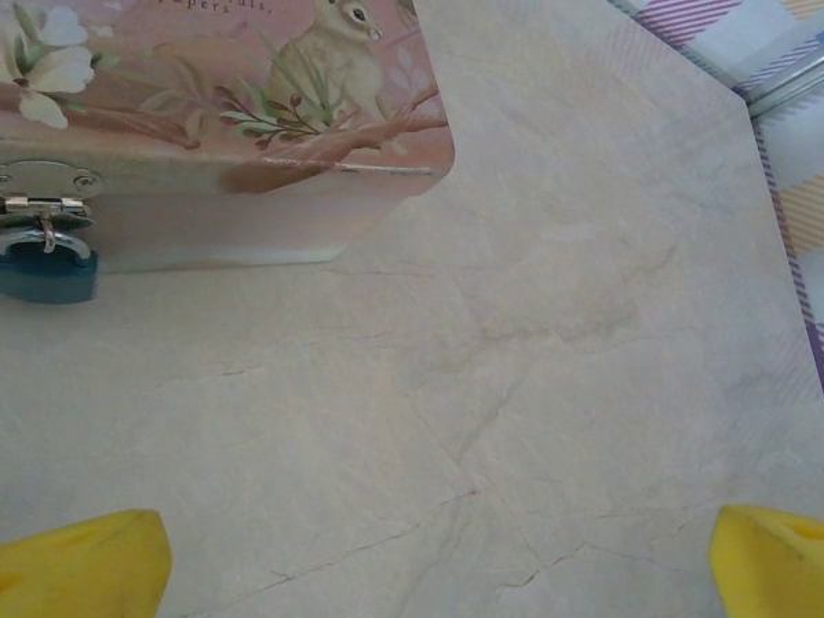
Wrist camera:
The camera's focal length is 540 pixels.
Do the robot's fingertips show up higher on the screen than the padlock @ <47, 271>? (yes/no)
no

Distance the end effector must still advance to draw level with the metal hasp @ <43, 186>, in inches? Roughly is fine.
2in

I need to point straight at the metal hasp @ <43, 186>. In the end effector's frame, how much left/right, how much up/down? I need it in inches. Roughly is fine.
left 4in and up 2in

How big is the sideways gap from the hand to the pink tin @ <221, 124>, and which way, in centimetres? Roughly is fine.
left 6cm

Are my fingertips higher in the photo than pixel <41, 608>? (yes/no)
yes

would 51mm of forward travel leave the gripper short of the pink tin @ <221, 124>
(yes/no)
yes

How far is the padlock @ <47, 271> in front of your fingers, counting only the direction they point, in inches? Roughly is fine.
3in

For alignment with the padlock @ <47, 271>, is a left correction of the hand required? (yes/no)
yes

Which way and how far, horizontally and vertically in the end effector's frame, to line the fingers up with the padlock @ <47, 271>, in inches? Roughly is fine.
left 4in and up 1in

